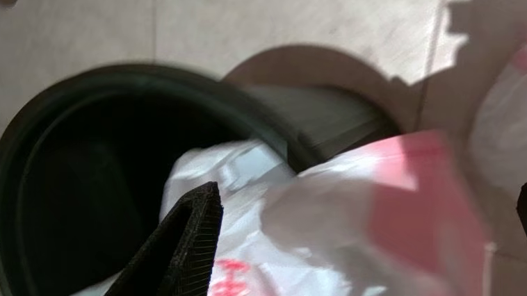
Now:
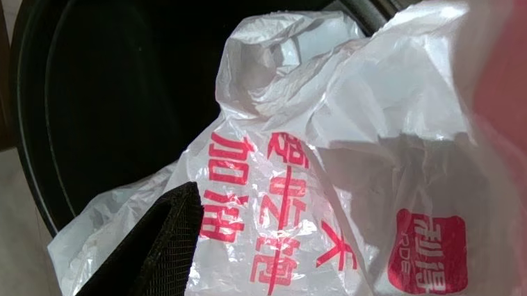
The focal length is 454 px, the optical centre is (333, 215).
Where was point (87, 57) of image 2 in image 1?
[57, 176]
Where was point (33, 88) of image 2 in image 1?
[8, 209]
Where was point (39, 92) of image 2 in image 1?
[13, 211]
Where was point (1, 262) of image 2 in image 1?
out of view
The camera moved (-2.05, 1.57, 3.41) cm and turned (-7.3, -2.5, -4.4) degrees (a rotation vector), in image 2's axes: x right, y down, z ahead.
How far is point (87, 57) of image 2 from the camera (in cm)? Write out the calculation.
Same point in image 1: (57, 176)
Lens distortion: small
With the camera's turn undone = (57, 176) rotated by (7.3, 2.5, 4.4) degrees = (84, 98)
Shift in y = 98 - 57 = 41 px
Pixels from centre = 98 - 215 = -117 px
Depth = (focal length × move down - pixels from centre × move ahead) / shift = (454 × 1.57 - (-117) × 3.41) / 41 = (712.78 - (-398.97)) / 41 = 1111.75 / 41 = 27.1 cm
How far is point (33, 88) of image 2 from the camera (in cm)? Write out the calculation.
Same point in image 1: (8, 209)
Lens distortion: small
With the camera's turn undone = (8, 209) rotated by (7.3, 2.5, 4.4) degrees = (37, 128)
Shift in y = 128 - 88 = 40 px
Pixels from centre = 128 - 215 = -87 px
Depth = (focal length × move down - pixels from centre × move ahead) / shift = (454 × 1.57 - (-87) × 3.41) / 40 = (712.78 - (-296.67)) / 40 = 1009.45 / 40 = 25.2 cm
